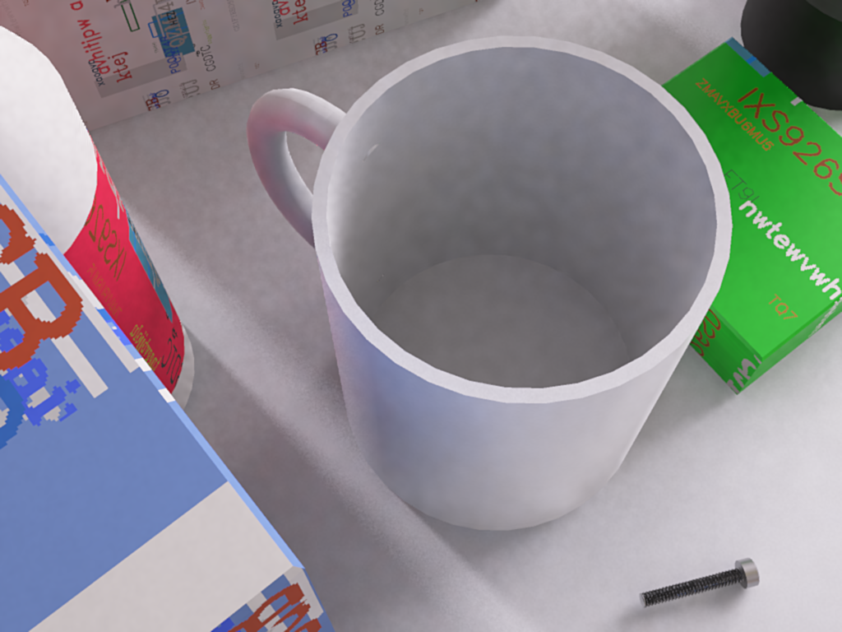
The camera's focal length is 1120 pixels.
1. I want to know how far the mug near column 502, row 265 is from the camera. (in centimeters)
33.2cm.
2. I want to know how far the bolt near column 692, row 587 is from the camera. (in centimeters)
29.3cm.
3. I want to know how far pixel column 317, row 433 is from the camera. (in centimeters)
31.5cm.
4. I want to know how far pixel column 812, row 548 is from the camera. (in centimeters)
30.2cm.
